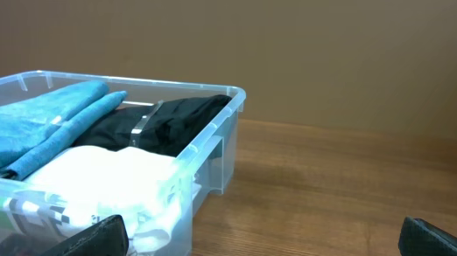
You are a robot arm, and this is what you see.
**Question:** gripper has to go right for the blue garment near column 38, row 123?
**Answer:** no

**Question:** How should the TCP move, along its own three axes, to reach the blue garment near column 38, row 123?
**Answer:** 28.4 cm left, 6.8 cm down and 23.9 cm forward

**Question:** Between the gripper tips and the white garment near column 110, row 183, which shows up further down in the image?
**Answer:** the gripper tips

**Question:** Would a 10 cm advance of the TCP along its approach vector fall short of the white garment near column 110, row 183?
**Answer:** yes

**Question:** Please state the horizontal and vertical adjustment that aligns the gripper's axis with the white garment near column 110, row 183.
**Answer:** 16.1 cm left and 9.8 cm down

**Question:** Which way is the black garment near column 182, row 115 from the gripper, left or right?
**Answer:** left

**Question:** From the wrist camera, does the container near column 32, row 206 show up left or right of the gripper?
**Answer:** left

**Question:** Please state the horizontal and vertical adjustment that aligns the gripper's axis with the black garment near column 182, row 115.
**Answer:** 11.2 cm left and 6.4 cm down

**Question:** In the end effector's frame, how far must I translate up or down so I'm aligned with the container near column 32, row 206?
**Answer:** 8.1 cm down

